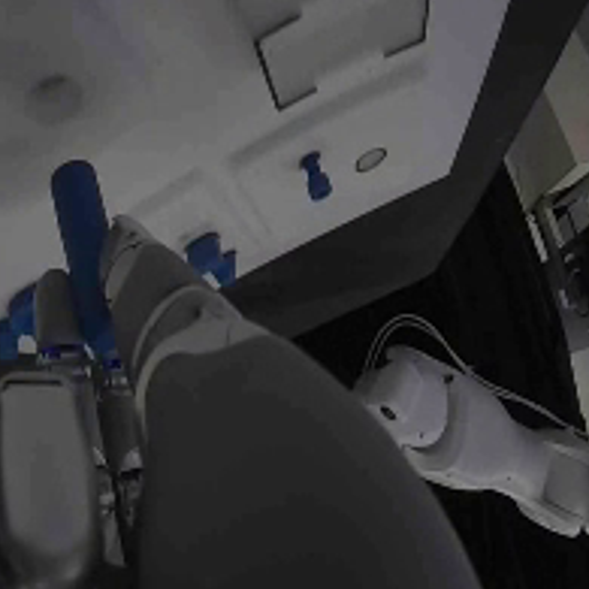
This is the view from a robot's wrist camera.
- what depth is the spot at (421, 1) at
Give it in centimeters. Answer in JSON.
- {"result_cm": 14}
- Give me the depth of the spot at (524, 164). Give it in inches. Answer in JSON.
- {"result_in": 53}
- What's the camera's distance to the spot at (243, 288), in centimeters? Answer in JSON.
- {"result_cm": 41}
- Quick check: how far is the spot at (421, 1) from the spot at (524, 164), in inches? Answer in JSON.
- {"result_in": 57}
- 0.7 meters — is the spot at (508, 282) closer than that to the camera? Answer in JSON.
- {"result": false}
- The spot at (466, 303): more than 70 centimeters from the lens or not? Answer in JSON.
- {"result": true}
